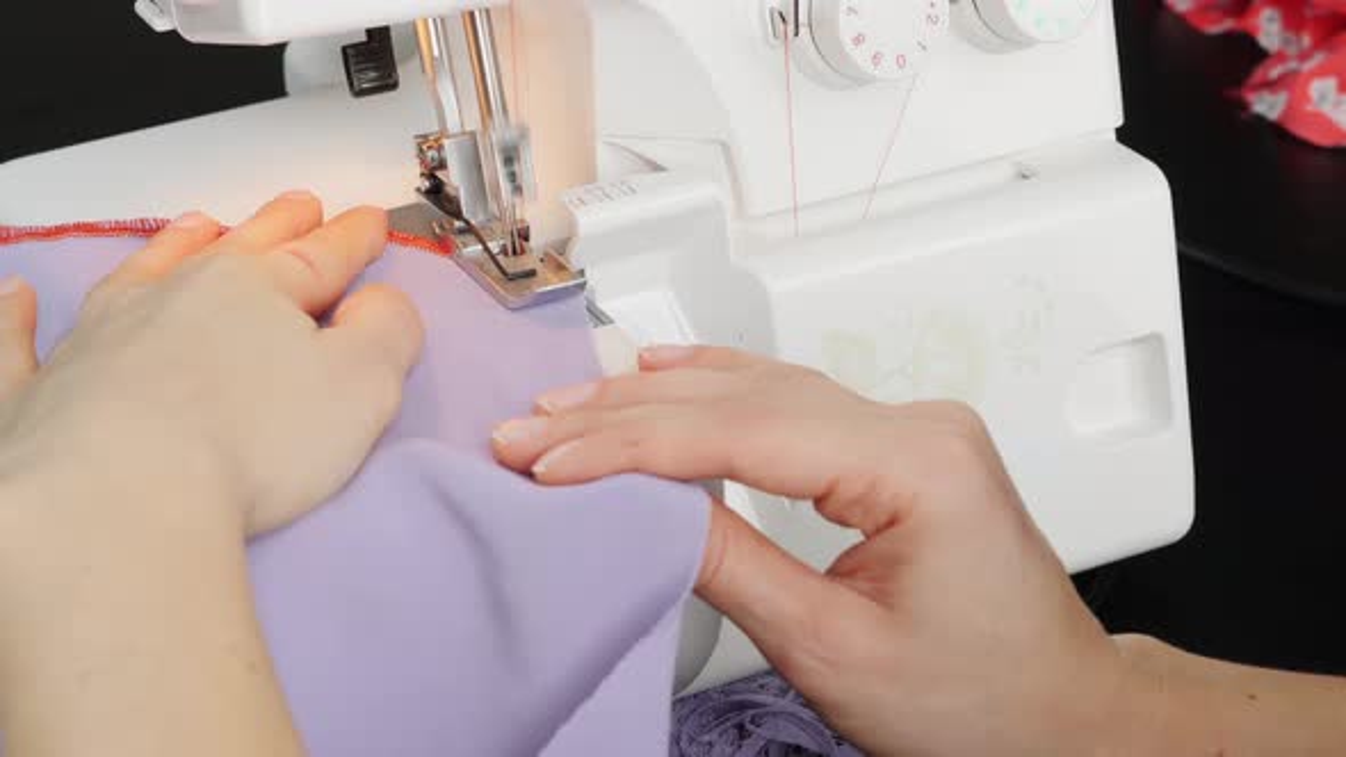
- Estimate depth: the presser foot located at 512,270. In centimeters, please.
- 53.5 cm
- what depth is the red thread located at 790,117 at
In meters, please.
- 0.560 m
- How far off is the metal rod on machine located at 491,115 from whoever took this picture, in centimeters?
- 53.3 cm
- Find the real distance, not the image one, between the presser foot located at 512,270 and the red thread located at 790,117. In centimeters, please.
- 7.9 cm
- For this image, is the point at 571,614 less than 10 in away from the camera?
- Nope
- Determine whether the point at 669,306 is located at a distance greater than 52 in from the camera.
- Nope
